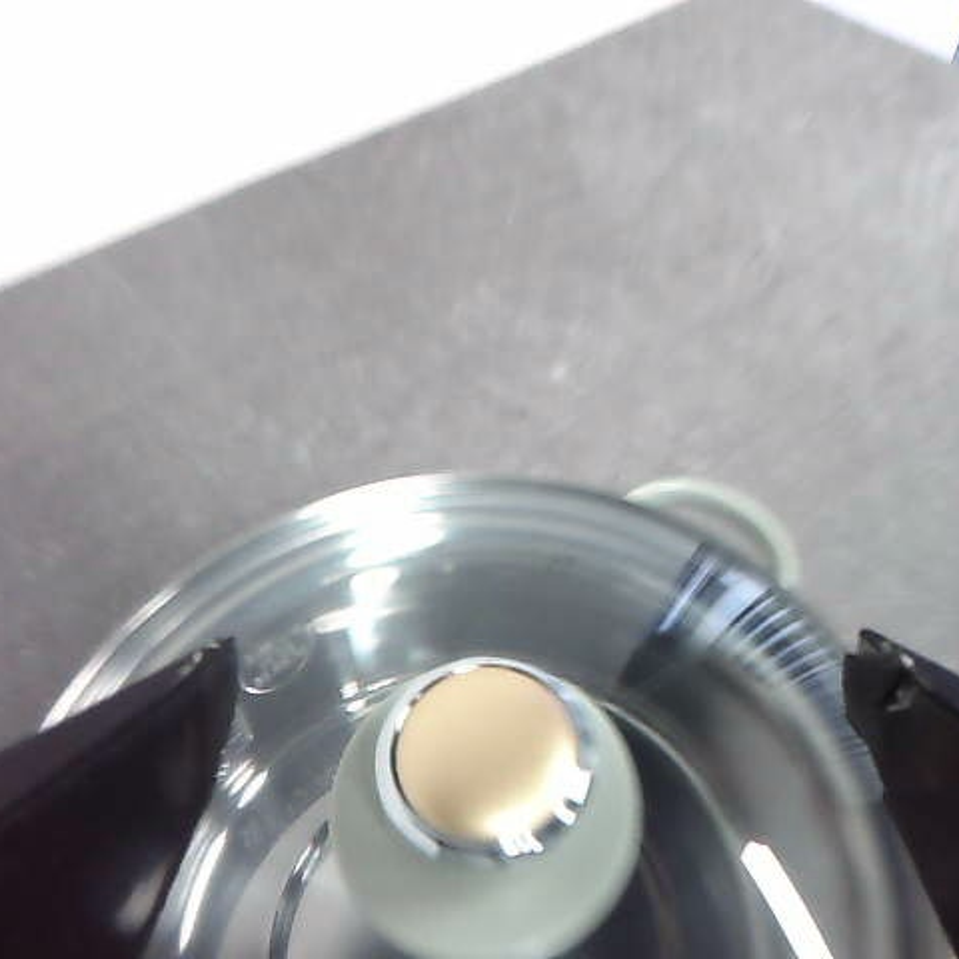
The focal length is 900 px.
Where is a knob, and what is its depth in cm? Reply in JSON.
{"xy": [486, 802], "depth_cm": 18.8}
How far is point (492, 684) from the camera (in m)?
0.205
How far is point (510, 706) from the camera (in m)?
0.202
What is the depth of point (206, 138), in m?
0.607
